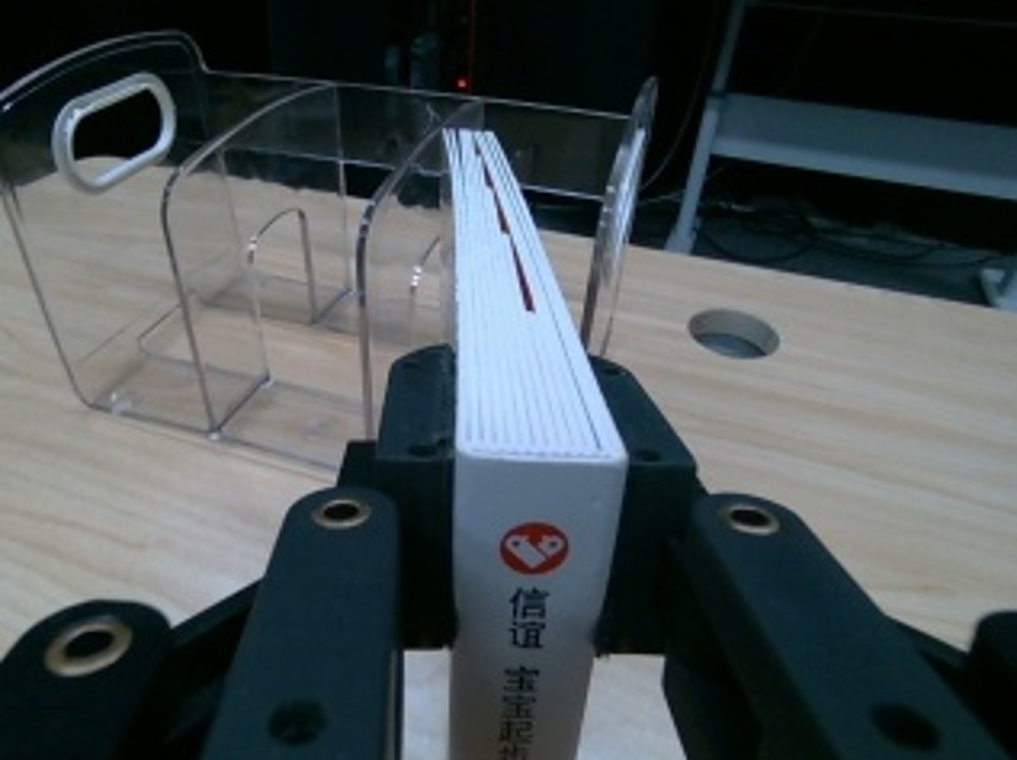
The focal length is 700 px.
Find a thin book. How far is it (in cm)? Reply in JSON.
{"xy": [524, 376], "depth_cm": 8.7}
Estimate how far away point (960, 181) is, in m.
1.53
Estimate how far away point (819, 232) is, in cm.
192.1
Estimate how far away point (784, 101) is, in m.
1.55
